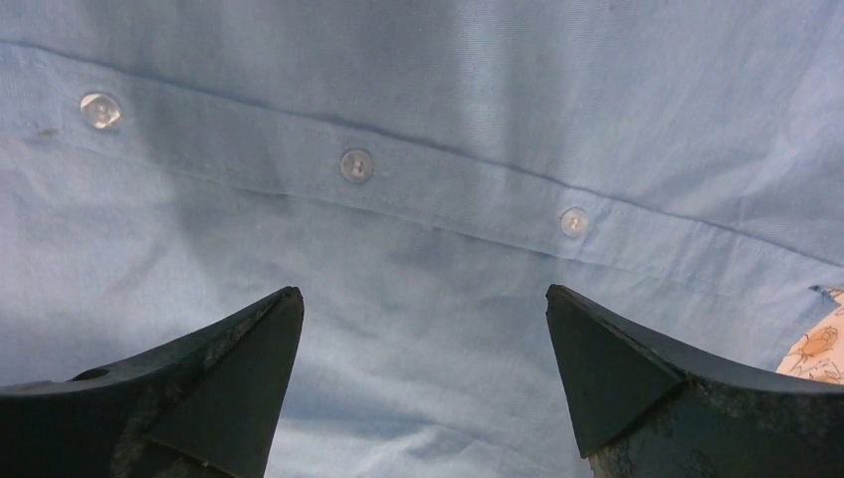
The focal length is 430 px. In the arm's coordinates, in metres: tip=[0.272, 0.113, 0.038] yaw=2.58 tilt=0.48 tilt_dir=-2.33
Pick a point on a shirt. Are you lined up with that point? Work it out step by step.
Shirt: at (590, 146)
Spot straight below the gripper: (417, 259)
Gap right in the picture ≈ 0.069 m
Gap up in the picture ≈ 0.045 m
Picture right, in the arm's axes = (cos(yaw), sin(yaw)) = (cos(2.58), sin(2.58)) = (-0.846, 0.533)
Picture up, in the arm's axes = (-sin(yaw), cos(yaw)) = (-0.533, -0.846)
Move = gap right · picture right + gap up · picture up = 0.069 · (-0.846, 0.533) + 0.045 · (-0.533, -0.846) = (-0.082, -0.001) m
Target = tip + move = (0.272, 0.113) + (-0.082, -0.001) = (0.190, 0.112) m
Distance to move = √((-0.082)² + (-0.001)²) = 0.082 m
Lined up (within 0.02 m)? 0.082 ≥ 0.02, so no
